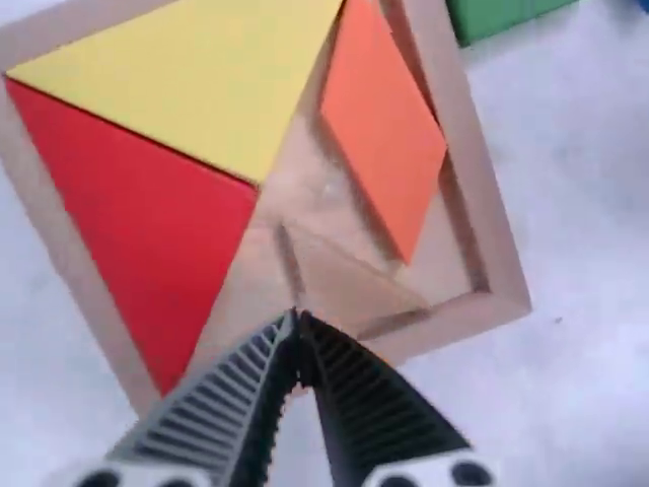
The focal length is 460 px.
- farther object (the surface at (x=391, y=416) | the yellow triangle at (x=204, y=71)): yellow triangle at (x=204, y=71)
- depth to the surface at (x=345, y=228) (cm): 12.6
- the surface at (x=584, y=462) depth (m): 0.153
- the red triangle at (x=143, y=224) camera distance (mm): 120
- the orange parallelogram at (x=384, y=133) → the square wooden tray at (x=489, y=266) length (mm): 47
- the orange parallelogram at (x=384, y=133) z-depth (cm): 11.8
